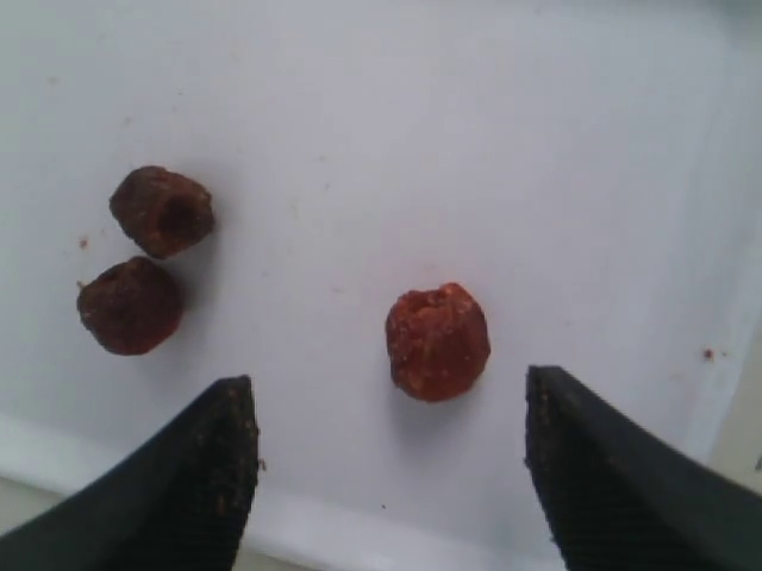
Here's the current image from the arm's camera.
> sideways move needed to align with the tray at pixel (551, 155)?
right 40 mm
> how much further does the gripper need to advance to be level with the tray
about 40 mm
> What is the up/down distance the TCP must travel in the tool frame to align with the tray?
up 46 mm
